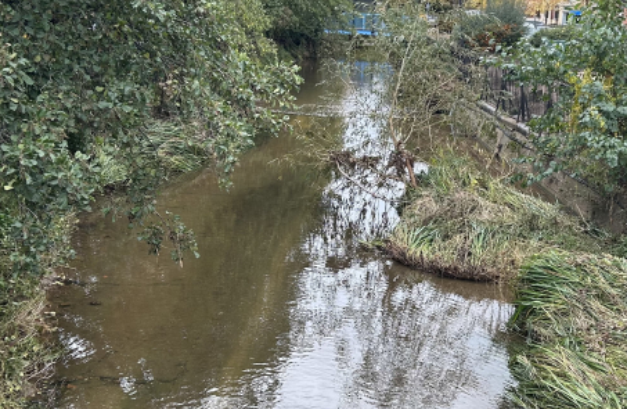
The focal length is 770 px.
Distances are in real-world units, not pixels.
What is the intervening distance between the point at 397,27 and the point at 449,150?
256 centimetres

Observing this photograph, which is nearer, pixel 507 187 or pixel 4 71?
pixel 4 71

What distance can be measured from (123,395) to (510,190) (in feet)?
22.5

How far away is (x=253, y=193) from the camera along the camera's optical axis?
47.5ft

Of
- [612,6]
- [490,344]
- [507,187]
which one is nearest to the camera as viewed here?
[490,344]

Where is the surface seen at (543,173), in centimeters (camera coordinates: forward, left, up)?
(1049, -315, 42)

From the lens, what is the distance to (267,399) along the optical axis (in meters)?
7.03

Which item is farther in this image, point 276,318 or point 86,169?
point 276,318

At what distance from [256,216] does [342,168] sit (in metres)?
1.92

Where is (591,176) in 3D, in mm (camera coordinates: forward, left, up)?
(10276, -3744, 374)

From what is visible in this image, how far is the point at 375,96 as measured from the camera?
14.9 meters

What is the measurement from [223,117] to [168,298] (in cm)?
365

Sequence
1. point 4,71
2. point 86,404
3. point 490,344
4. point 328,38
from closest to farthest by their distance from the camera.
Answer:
point 4,71 → point 86,404 → point 490,344 → point 328,38

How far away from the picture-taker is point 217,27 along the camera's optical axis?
6.30 metres

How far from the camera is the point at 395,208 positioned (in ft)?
44.6

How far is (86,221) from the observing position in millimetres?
12128

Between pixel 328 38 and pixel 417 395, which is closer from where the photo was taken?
pixel 417 395

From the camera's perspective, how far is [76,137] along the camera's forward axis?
6.00 meters

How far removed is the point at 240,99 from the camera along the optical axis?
21.4 feet

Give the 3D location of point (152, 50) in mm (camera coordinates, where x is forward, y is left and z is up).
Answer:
(6062, 1264, 1213)

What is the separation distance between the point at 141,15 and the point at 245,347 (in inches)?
149

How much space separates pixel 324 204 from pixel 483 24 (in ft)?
37.3

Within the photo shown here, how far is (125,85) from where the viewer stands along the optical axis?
5639mm
